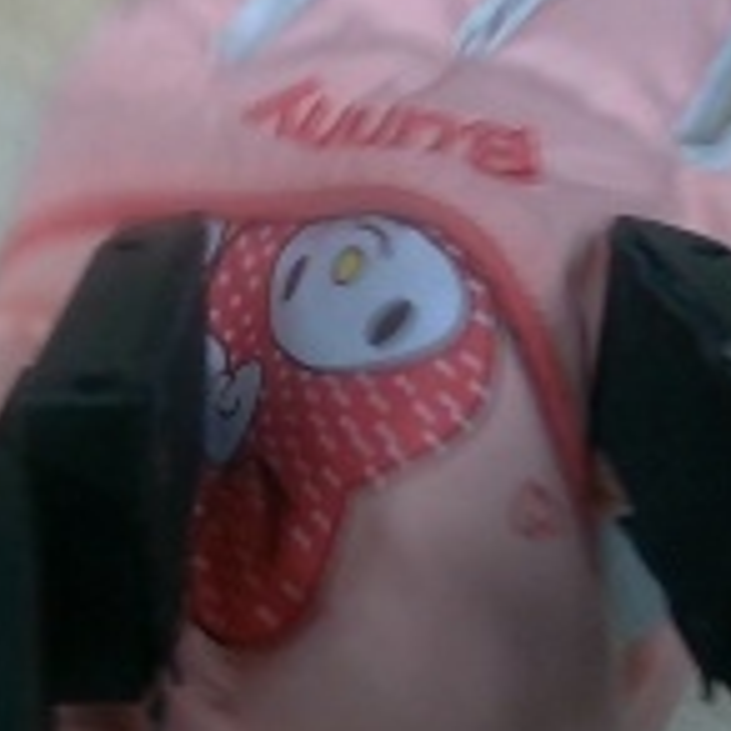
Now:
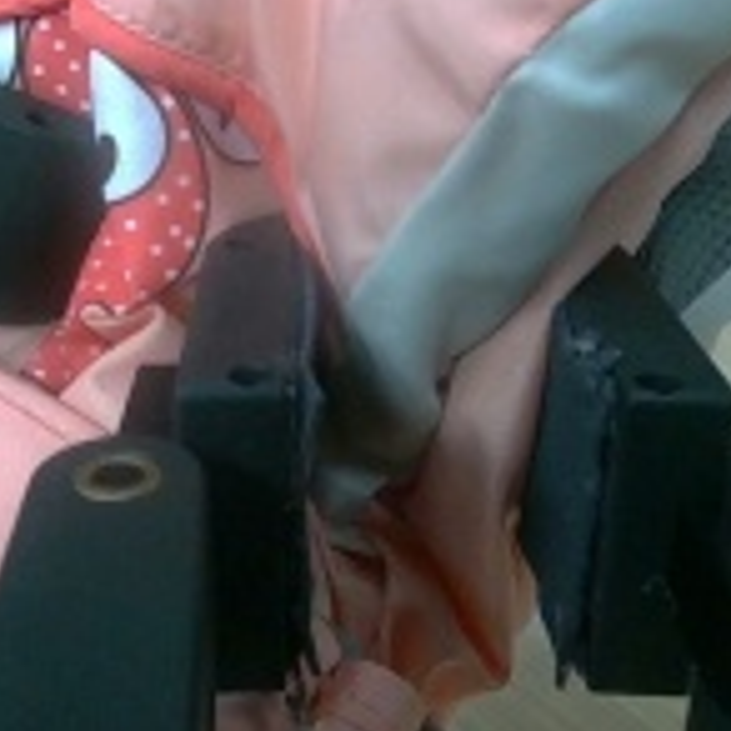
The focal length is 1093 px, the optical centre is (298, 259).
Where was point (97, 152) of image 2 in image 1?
moved
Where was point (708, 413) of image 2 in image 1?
on the gripper
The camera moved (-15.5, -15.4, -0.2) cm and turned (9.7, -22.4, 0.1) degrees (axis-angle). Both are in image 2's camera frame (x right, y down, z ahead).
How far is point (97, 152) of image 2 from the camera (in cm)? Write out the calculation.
Same point in image 1: it moved, so can't triangulate
Estimated depth: about 9.5 cm
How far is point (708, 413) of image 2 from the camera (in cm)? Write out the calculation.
Same point in image 1: it moves with the camera, so can't triangulate
Estimated depth: about 7.2 cm
